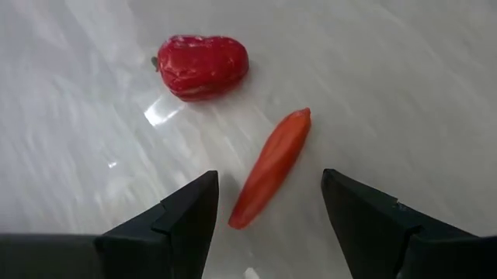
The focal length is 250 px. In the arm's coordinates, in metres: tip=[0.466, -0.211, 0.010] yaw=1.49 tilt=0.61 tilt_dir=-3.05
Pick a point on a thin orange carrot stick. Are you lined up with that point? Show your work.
Thin orange carrot stick: pixel (271, 167)
Spot straight below the gripper: (273, 186)
Gap right in the picture ≈ -0.001 m
Gap up in the picture ≈ 0.007 m
Picture right, in the arm's axes = (cos(yaw), sin(yaw)) = (cos(1.49), sin(1.49)) = (0.081, 0.997)
Picture up, in the arm's axes = (-sin(yaw), cos(yaw)) = (-0.997, 0.081)
Move = gap right × picture right + gap up × picture up = -0.001 × (0.081, 0.997) + 0.007 × (-0.997, 0.081) = (-0.007, 0.000) m
Goal = tip + move = (0.466, -0.211) + (-0.007, 0.000) = (0.459, -0.211) m
Distance to move = √((-0.007)² + 0.000²) = 0.007 m
Lined up (within 0.02 m)? 0.007 < 0.02, so yes
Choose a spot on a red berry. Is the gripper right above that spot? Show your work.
Red berry: pixel (201, 66)
Spot straight below the gripper: (273, 186)
Gap right in the picture ≈ -0.028 m
Gap up in the picture ≈ 0.048 m
Picture right, in the arm's axes = (cos(yaw), sin(yaw)) = (cos(1.49), sin(1.49)) = (0.081, 0.997)
Picture up, in the arm's axes = (-sin(yaw), cos(yaw)) = (-0.997, 0.081)
Move = gap right × picture right + gap up × picture up = -0.028 × (0.081, 0.997) + 0.048 × (-0.997, 0.081) = (-0.050, -0.024) m
Goal = tip + move = (0.466, -0.211) + (-0.050, -0.024) = (0.416, -0.235) m
Distance to move = √((-0.050)² + (-0.024)²) = 0.055 m
Lined up (within 0.02 m)? 0.055 ≥ 0.02, so no
